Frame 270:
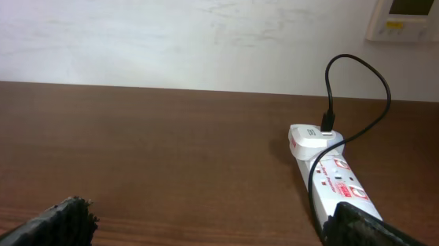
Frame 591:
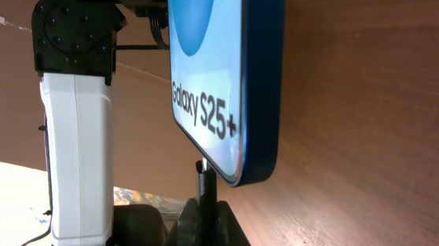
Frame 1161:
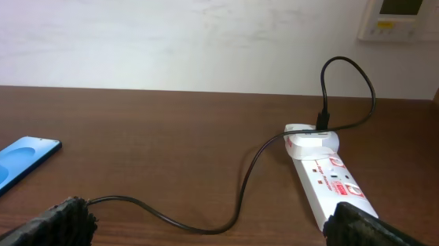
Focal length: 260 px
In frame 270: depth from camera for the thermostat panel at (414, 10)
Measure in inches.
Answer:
20.4 in.
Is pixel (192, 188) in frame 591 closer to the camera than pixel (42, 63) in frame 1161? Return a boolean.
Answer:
False
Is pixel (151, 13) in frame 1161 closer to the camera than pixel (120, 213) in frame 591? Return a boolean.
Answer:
False
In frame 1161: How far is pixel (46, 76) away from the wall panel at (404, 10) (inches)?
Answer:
32.1 in.
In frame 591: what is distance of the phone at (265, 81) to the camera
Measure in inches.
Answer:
1.8 in.
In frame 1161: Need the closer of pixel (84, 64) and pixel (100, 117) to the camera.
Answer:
Pixel (100, 117).
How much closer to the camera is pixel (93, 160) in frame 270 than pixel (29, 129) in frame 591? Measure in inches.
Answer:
18.6 in.
